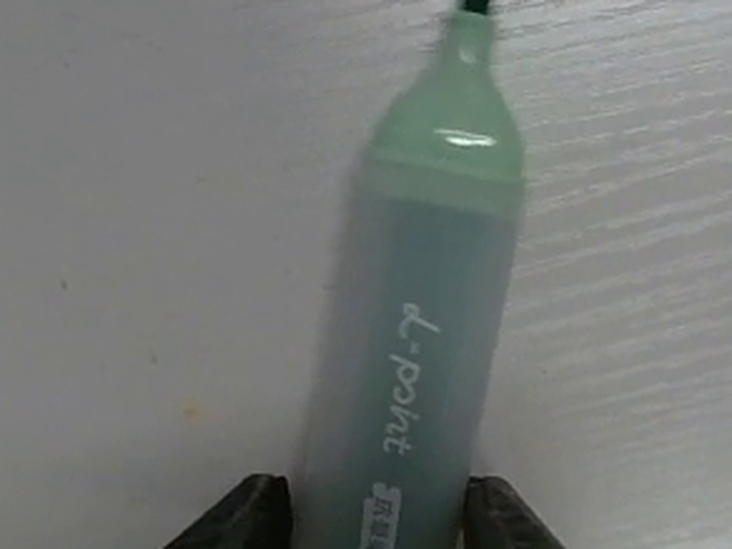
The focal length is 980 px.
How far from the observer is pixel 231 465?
0.488 feet

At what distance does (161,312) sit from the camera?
149mm

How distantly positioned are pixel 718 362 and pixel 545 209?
0.113 ft

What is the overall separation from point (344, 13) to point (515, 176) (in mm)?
34

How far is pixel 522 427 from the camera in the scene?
14.4 centimetres

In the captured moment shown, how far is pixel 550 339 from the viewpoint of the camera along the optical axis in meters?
0.14

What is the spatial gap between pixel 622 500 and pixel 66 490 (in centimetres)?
8.6

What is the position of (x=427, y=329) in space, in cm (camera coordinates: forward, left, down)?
(13.9, -0.9, 0.8)

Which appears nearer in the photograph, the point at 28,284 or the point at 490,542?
the point at 490,542

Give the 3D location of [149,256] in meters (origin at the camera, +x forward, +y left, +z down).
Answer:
(0.148, 0.032, -0.002)

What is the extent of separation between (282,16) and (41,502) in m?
0.08

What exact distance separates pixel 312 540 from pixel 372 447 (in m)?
0.02

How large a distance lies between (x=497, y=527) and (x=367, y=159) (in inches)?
2.24

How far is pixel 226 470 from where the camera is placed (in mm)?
149

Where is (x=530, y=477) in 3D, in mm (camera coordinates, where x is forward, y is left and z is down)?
(144, -25, 30)

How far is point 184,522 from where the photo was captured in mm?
150

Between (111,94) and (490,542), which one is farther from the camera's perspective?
(111,94)

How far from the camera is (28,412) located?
0.15 m

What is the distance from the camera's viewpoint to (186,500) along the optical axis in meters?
0.15

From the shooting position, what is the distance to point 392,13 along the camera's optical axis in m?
0.14

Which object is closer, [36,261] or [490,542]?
[490,542]
